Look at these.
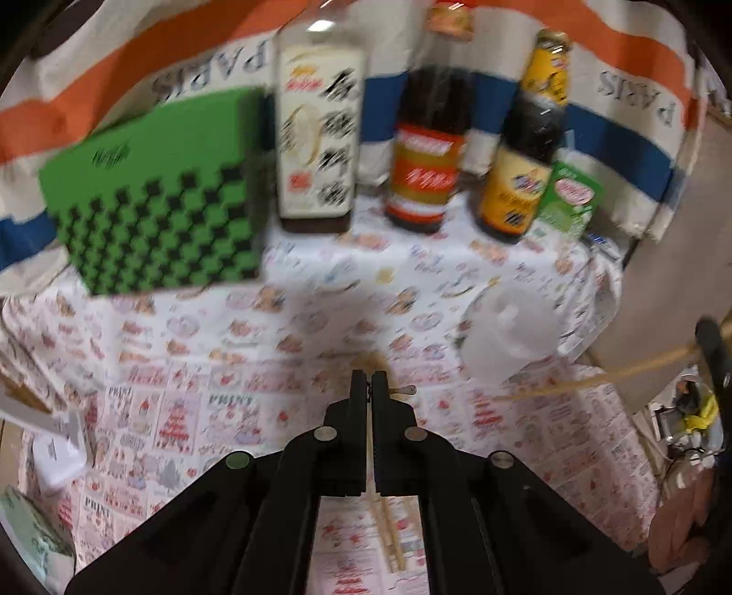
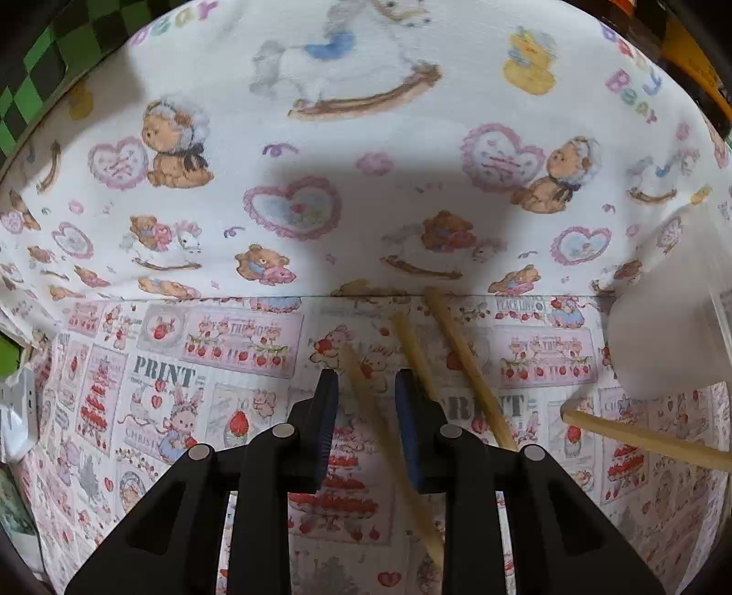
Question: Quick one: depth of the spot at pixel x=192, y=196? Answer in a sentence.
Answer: I'd say 7.7 cm.

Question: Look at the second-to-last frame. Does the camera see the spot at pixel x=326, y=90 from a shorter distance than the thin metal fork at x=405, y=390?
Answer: yes

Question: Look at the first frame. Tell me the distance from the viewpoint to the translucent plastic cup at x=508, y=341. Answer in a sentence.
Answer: The depth is 24.0 cm.

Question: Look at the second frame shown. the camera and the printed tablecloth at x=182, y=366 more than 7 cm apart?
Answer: yes

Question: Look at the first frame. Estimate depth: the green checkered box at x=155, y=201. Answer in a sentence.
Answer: It's about 13.1 cm away.

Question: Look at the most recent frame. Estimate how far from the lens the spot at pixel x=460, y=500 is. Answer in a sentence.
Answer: I'd estimate 4.8 cm.

